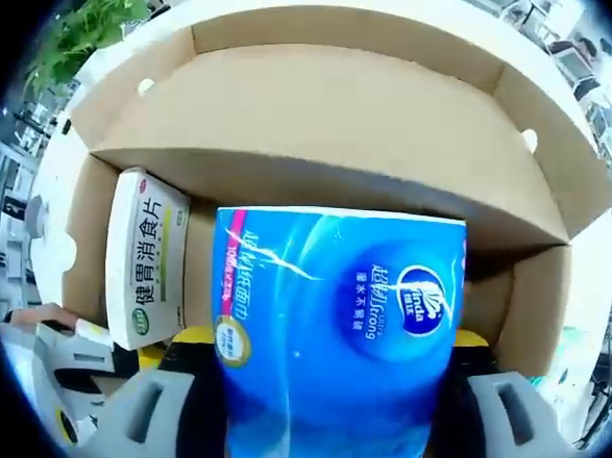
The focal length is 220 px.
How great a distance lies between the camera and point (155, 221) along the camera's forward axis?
0.416 ft

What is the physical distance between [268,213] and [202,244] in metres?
0.12

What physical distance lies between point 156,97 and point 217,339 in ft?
0.52

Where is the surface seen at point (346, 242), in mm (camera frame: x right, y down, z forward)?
(12, 4, 62)

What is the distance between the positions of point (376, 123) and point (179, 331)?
0.643ft

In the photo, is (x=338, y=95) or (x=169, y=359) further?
(x=338, y=95)

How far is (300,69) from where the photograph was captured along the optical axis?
0.10 m

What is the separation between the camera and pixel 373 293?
0.191 ft

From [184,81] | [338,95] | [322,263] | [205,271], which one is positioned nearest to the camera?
[322,263]

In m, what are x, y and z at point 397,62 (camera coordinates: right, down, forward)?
(0.065, -0.124, 0.118)

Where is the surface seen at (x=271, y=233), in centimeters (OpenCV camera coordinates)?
(-1.0, 0.1, 6.5)

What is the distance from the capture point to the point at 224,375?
0.210ft

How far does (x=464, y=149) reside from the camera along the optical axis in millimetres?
68

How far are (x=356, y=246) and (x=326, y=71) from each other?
0.338 ft

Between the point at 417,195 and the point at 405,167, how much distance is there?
1.1cm

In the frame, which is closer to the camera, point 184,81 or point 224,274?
point 224,274

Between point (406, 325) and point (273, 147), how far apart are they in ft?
0.22

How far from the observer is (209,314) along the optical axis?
0.15m

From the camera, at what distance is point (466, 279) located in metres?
0.13

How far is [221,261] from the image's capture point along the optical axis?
6.8 cm

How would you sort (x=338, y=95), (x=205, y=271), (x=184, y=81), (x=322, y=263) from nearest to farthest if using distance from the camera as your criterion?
(x=322, y=263) < (x=338, y=95) < (x=184, y=81) < (x=205, y=271)

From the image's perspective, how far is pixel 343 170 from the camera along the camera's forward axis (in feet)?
0.21

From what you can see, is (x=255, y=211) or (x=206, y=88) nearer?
(x=255, y=211)
